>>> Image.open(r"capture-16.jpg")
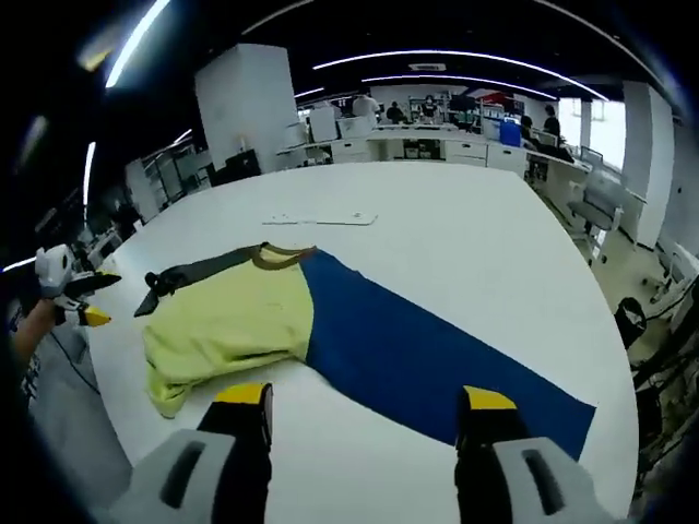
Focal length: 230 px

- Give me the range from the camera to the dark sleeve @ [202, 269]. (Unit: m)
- approx. 0.41 m
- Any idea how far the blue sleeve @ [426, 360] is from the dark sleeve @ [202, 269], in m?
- approx. 0.46 m
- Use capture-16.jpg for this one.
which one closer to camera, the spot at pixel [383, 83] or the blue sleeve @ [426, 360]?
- the blue sleeve @ [426, 360]
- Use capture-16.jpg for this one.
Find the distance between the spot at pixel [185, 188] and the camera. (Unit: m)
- approx. 3.95 m
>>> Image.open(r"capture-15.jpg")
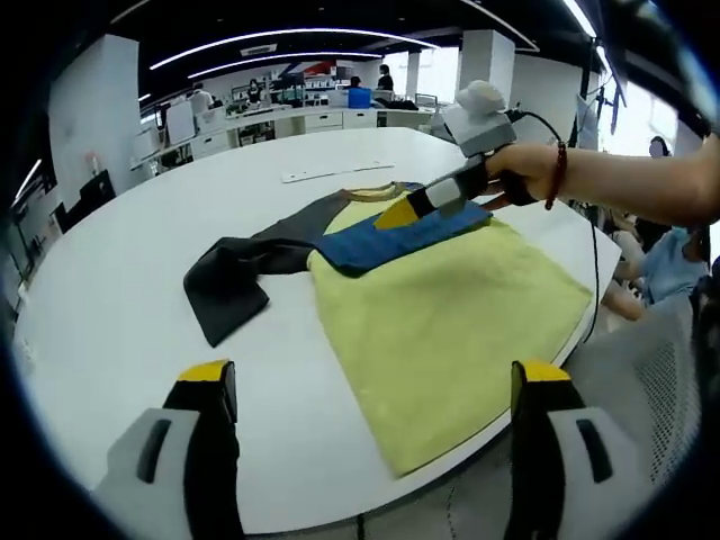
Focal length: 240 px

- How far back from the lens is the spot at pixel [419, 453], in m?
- approx. 0.14 m
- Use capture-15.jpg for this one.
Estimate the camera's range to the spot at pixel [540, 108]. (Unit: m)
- approx. 3.02 m
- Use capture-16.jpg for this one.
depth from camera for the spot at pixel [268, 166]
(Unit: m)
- approx. 2.44 m
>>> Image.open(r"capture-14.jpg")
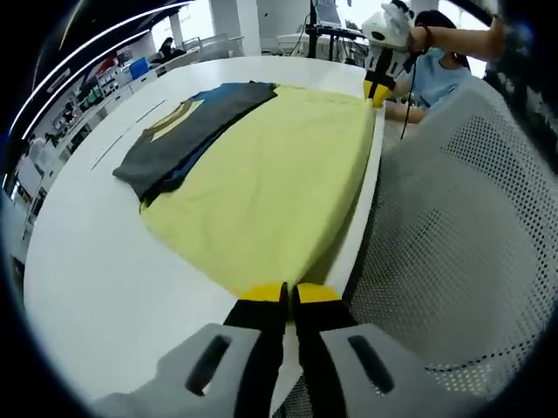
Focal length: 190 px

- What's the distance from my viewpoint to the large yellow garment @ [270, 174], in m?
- approx. 0.19 m
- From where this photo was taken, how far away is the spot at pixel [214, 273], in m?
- approx. 0.14 m
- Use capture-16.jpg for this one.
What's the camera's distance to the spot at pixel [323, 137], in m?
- approx. 2.11 m
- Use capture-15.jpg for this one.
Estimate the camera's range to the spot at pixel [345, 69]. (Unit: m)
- approx. 4.00 m
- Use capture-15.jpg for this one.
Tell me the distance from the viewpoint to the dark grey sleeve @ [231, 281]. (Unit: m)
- approx. 0.25 m
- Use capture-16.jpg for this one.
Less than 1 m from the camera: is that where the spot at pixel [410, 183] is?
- yep
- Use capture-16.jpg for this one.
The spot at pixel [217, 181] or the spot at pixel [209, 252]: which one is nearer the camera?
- the spot at pixel [209, 252]
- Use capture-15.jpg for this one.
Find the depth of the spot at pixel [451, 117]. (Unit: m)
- approx. 0.21 m
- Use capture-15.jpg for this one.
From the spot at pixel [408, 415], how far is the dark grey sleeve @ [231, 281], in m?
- approx. 0.24 m
